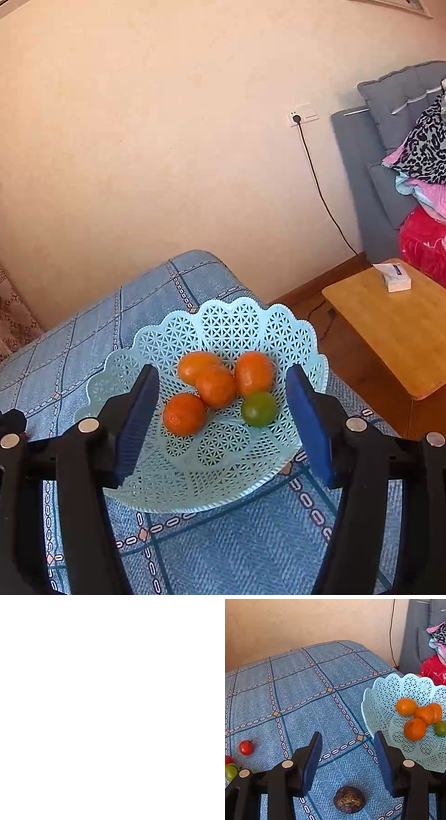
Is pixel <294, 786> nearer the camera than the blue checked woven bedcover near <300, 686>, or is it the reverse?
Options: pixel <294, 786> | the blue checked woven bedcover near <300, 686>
pixel <294, 786>
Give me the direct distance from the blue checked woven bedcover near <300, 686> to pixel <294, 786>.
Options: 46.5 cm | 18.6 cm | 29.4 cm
29.4 cm
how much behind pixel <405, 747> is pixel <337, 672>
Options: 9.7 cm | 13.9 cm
13.9 cm
